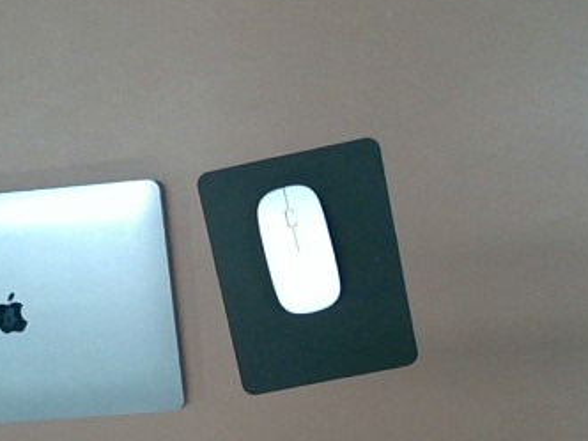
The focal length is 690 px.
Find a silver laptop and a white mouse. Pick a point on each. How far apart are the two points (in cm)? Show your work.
Silver laptop: pixel (0, 307), depth ≈ 62.6 cm
White mouse: pixel (293, 218), depth ≈ 59.2 cm
Offset in the image plane ≈ 27.7 cm
Depth offset = 62.6 − 59.2 = 3.4 cm
Total distance = √(offset in the image plane² + depth offset²) = √(27.7² + 3.4²) = 27.9 cm
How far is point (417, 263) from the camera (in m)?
0.619
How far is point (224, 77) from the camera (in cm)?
59.8
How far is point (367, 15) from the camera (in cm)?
58.6
